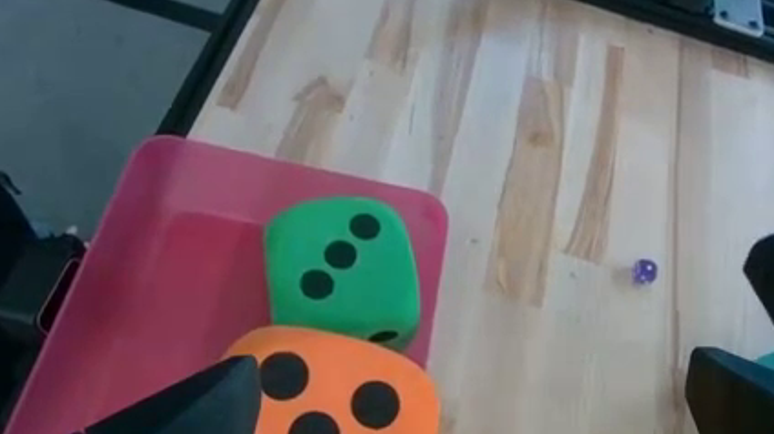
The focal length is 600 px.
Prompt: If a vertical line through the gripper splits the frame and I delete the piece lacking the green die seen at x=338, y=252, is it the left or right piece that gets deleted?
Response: right

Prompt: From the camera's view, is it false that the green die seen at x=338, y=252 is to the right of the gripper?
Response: yes

